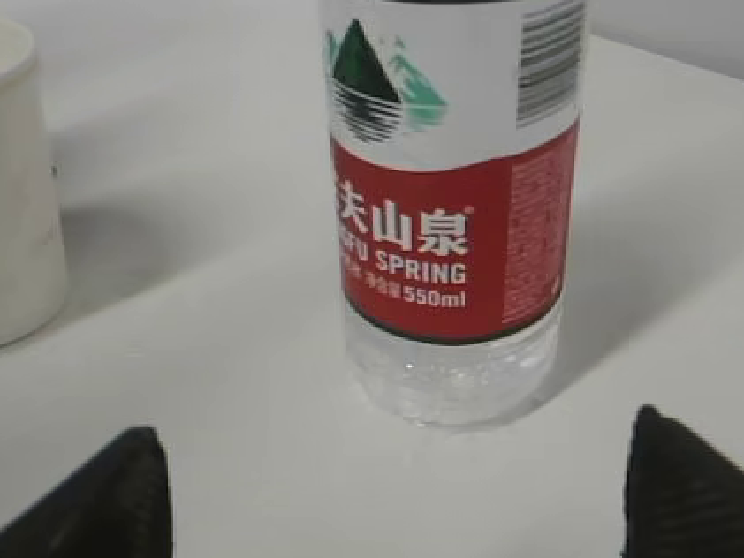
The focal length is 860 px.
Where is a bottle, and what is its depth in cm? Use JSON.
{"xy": [455, 154], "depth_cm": 19.5}
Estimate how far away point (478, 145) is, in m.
0.194
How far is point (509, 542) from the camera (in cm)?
21.4
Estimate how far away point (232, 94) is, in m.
0.445
